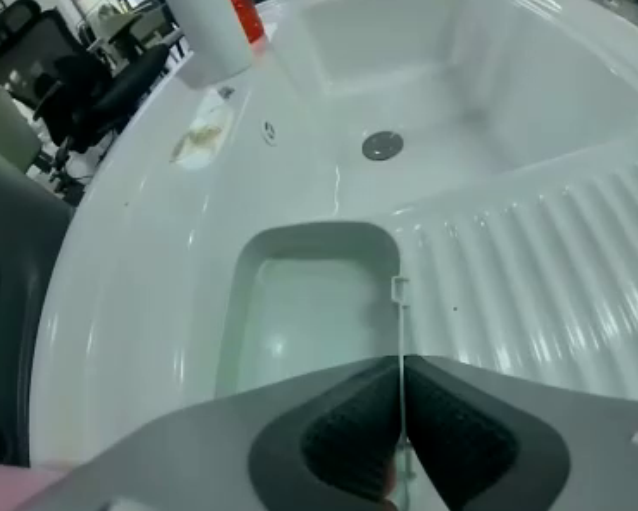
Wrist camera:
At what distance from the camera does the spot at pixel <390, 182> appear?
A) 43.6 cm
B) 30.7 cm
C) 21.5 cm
B
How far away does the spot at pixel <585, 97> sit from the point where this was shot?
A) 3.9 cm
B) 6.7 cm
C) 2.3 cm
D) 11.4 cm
D
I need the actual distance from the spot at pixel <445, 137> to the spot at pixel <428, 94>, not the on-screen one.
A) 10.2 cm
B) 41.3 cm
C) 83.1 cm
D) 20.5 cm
A
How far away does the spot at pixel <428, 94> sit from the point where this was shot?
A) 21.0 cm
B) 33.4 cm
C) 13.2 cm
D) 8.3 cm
B
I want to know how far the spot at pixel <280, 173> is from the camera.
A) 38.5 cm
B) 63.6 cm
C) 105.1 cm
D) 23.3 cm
D
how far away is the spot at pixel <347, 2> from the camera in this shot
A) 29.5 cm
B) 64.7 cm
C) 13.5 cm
A
